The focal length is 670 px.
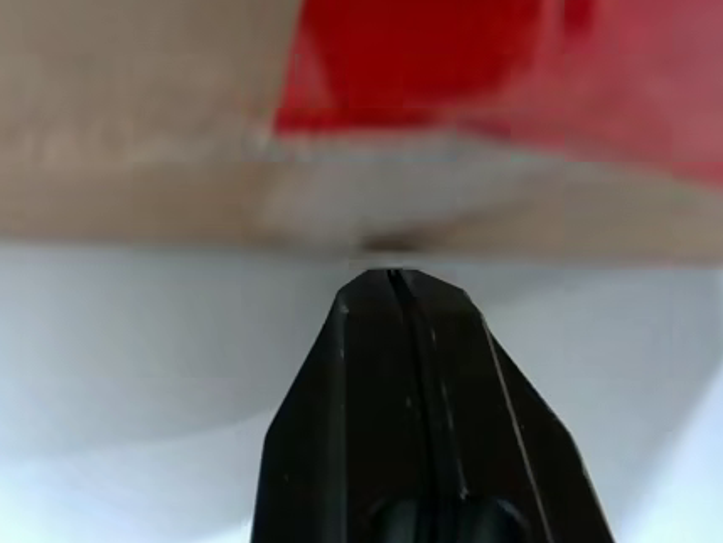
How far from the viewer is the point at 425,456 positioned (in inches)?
2.46

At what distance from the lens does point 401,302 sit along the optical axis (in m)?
0.079

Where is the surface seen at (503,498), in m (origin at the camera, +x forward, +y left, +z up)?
(0.059, -0.012, -0.020)

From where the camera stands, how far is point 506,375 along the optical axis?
7.1cm

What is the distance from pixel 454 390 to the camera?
0.220 feet

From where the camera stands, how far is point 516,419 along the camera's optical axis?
0.066 metres

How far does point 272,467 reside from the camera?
0.062 meters

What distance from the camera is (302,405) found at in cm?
6.8

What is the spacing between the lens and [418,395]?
6.8 centimetres

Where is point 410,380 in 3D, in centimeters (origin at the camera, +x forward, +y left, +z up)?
(6.9, -0.5, -1.1)

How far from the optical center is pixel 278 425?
0.067 m
